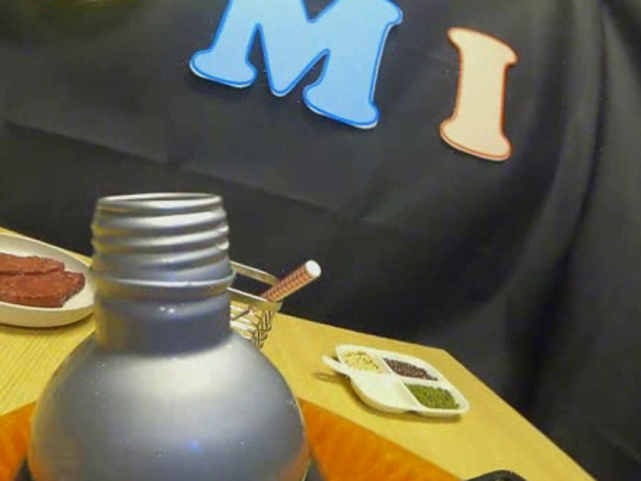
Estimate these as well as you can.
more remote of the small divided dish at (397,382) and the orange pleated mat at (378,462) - The small divided dish
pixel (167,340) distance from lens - 3.2 in
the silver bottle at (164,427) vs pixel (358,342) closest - The silver bottle at (164,427)
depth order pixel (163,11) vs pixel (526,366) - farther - Pixel (526,366)
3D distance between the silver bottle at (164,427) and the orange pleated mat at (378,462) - 2.3 in
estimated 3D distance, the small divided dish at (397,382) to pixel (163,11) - 25.6 in
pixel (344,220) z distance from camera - 28.9 in
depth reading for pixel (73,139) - 22.5 in
